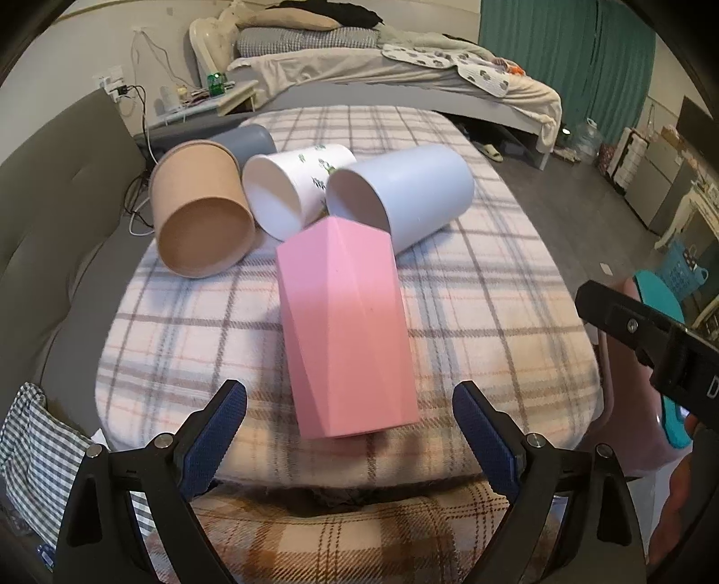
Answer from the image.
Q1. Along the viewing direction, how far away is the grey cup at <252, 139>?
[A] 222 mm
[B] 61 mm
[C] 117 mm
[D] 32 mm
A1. [A]

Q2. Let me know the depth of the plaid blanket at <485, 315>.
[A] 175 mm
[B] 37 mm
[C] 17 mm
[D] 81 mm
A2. [A]

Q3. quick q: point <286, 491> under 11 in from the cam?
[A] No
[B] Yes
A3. [B]

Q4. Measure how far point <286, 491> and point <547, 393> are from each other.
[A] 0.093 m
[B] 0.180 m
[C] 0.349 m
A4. [B]

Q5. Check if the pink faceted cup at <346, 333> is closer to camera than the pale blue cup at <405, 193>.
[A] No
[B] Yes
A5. [B]

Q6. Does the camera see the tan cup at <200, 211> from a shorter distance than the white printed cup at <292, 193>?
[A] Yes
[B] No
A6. [A]

